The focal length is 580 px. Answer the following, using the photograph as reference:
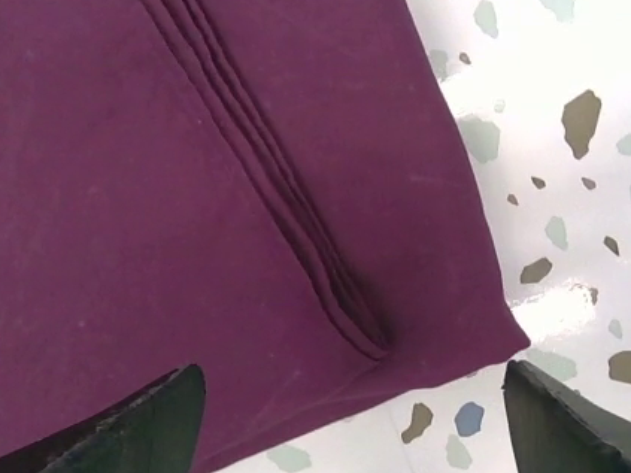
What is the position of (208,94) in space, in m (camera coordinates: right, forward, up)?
(-0.035, 0.203, 0.047)

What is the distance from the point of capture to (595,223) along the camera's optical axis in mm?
217

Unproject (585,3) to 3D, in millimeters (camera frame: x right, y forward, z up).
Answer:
(99, 208, 86)

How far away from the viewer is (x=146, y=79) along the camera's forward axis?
206 mm

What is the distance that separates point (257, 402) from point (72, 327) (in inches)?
2.92

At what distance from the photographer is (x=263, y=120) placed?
0.206 meters

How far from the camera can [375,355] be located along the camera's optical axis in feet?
0.671

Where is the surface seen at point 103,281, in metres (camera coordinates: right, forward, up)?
(-0.076, 0.221, -0.017)

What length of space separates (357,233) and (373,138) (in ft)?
0.110

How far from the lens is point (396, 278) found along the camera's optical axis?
206mm

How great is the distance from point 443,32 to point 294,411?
0.498ft

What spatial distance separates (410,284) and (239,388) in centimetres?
7.4

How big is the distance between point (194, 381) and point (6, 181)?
12.3cm

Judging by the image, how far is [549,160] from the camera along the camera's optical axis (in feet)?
0.712

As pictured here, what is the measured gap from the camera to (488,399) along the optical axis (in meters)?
0.232

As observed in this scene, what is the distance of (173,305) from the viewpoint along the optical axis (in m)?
0.217

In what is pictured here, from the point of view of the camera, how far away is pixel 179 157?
209 mm

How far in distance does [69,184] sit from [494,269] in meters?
0.155
